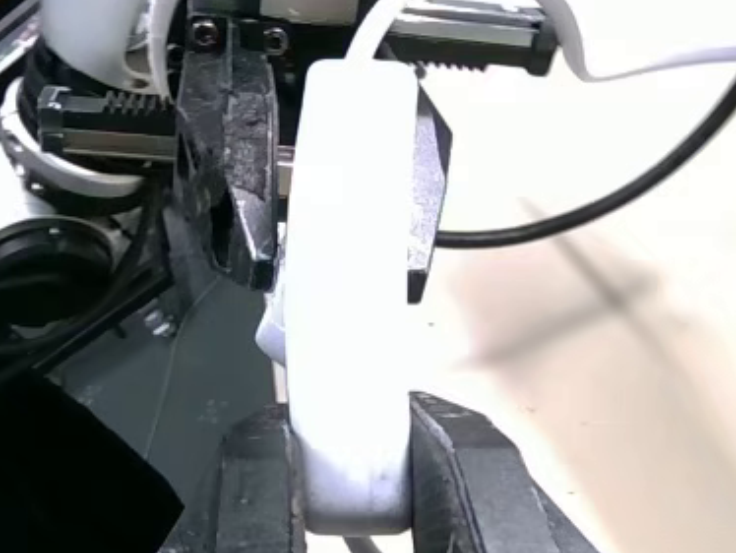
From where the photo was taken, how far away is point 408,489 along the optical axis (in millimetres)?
86

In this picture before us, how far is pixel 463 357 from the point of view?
0.983 ft

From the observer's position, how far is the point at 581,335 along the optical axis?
0.913ft

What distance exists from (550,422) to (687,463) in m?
0.05

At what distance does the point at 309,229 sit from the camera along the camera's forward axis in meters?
0.10

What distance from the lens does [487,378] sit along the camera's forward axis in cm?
28.6

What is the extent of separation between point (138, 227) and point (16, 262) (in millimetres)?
51

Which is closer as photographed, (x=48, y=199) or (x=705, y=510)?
(x=705, y=510)

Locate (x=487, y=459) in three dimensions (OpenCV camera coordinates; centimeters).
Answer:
(1.2, 1.8, 7.7)

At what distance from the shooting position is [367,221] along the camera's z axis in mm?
96

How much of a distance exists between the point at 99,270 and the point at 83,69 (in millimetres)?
88

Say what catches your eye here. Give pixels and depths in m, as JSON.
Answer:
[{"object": "switch", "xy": [353, 276], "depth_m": 0.092}]

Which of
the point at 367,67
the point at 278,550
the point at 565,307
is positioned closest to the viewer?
the point at 278,550

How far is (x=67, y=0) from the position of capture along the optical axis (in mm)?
250

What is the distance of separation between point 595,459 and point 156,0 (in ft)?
0.59

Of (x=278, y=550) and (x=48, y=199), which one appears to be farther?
(x=48, y=199)

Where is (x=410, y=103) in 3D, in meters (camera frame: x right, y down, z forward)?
(0.005, -0.023, 0.107)

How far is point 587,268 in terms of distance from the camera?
0.969ft
